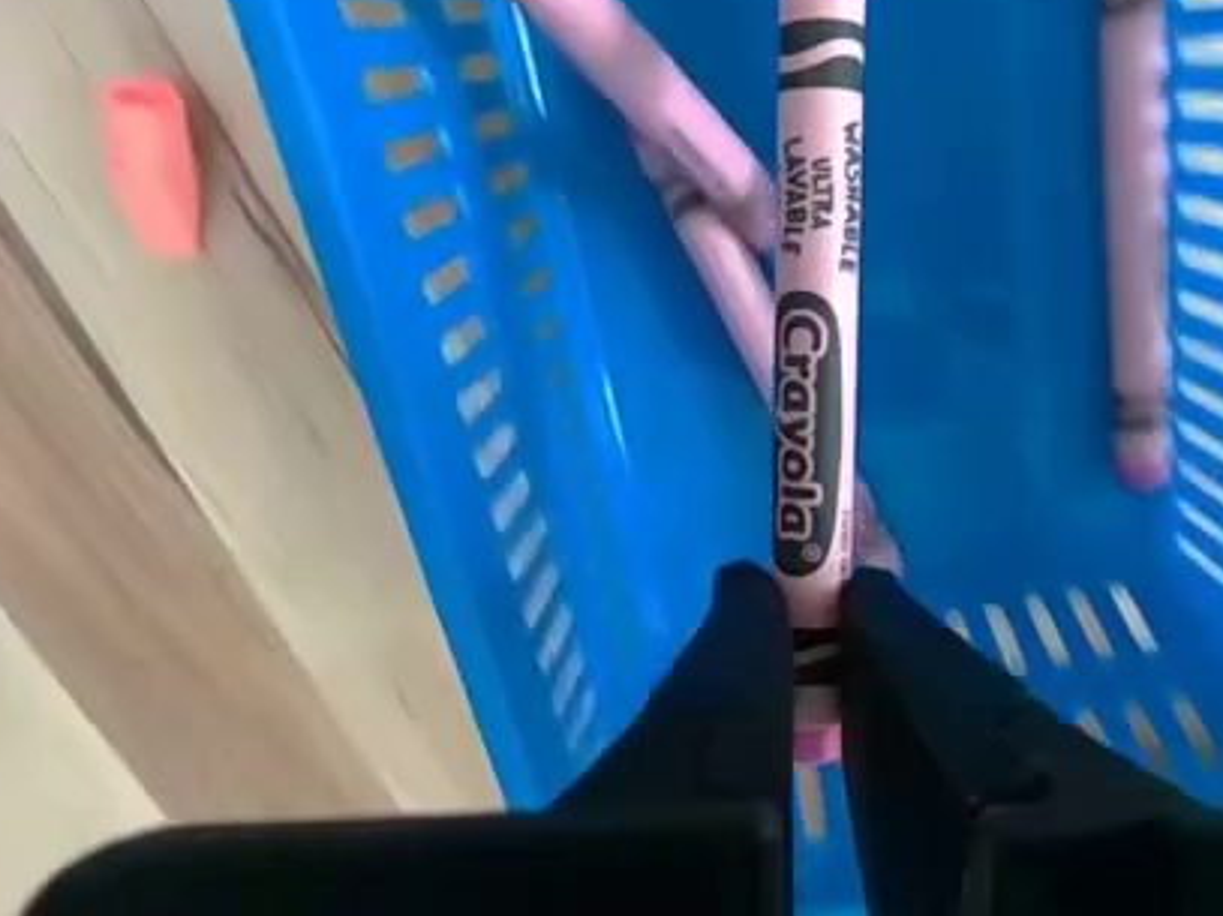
Compared with panning left, does panning the camera right carry more or less chance of the orange cap located at (x=151, y=142) blocking the middle of the view?
=> less
If the orange cap located at (x=151, y=142) is handed over to where the pink crayon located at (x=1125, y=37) sits, which way does it travel in the image, left or right?
=> right
Relative to the pink crayon, is steering to the left a move toward or away from it?
=> away from
